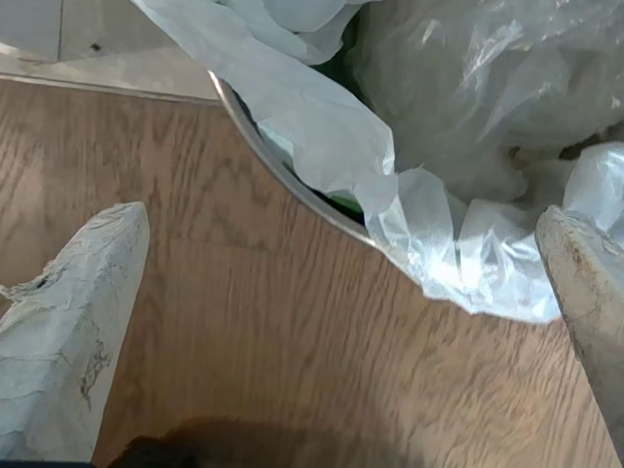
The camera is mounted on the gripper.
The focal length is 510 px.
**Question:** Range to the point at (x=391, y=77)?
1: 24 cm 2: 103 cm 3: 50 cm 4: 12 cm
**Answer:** 1

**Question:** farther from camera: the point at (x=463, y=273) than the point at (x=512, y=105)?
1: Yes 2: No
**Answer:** 2

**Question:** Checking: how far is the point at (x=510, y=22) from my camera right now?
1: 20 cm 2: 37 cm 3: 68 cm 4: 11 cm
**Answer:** 1

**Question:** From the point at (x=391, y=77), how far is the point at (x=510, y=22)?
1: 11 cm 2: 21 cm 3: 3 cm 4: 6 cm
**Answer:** 4

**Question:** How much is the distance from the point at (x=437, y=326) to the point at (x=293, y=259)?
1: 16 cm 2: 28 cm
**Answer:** 1

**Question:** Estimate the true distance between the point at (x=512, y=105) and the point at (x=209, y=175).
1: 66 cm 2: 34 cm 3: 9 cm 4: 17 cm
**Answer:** 2

